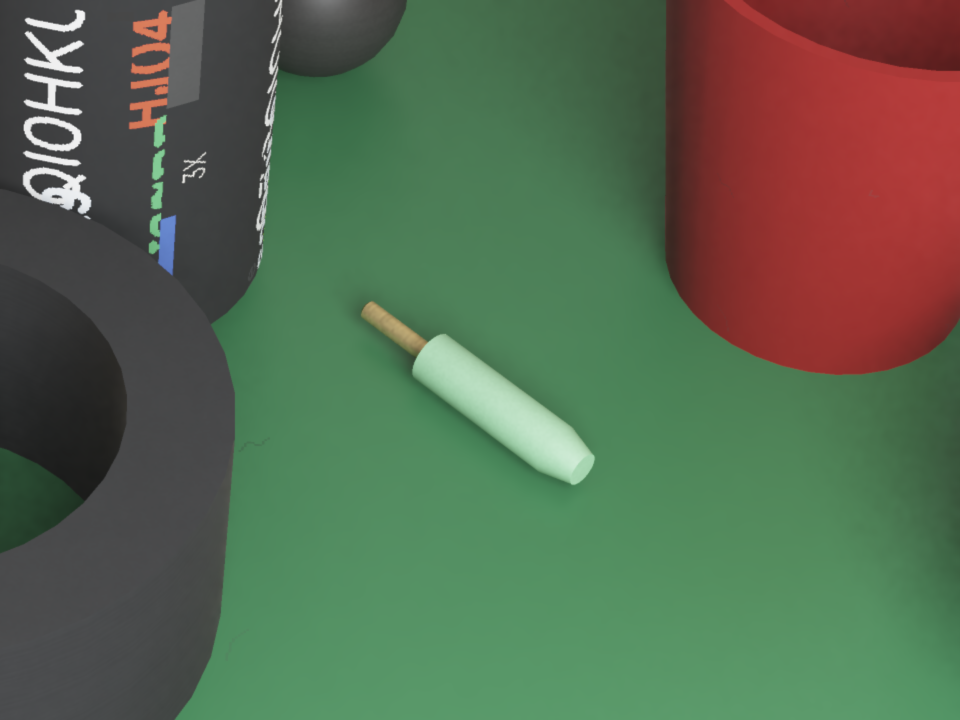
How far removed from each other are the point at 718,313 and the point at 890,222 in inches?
2.04

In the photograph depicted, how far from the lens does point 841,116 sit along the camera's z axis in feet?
1.83

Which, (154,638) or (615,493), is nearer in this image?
(154,638)

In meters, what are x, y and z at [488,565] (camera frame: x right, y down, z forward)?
(0.002, 0.038, 0.572)

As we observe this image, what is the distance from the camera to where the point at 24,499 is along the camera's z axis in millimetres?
571

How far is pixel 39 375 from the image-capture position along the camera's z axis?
0.56 metres

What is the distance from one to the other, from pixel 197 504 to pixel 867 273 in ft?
0.50

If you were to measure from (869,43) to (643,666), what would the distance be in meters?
0.16

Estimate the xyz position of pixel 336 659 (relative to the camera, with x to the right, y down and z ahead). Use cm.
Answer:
(-2.6, 5.4, 55.2)

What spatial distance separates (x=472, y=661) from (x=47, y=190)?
0.12 m

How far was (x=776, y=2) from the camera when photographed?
63.2cm

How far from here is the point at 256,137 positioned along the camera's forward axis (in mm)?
578

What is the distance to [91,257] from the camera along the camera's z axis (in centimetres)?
54.9

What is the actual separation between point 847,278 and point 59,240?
15.3 cm

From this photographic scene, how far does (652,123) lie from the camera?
66.8cm

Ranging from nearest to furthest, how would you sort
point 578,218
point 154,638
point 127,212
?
point 154,638 → point 127,212 → point 578,218

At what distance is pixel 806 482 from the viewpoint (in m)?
0.60

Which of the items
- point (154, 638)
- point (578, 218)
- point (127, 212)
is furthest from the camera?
point (578, 218)

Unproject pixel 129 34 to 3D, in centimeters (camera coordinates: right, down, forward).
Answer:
(-6.1, -5.7, 53.5)

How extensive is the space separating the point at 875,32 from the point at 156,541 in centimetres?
21.6

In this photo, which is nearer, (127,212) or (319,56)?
(127,212)

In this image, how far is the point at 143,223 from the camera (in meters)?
0.57
